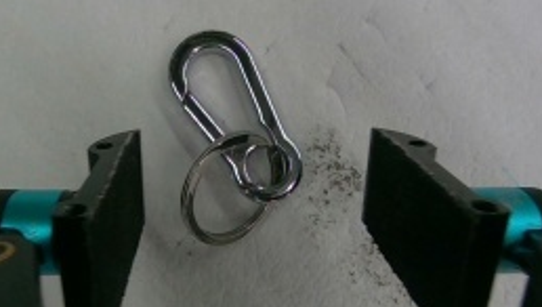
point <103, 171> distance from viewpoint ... 7.7 cm
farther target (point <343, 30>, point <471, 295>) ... point <343, 30>
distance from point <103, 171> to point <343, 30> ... 8.0 cm
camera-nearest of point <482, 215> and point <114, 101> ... point <482, 215>
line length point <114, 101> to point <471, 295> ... 9.3 cm
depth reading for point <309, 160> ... 12.6 cm
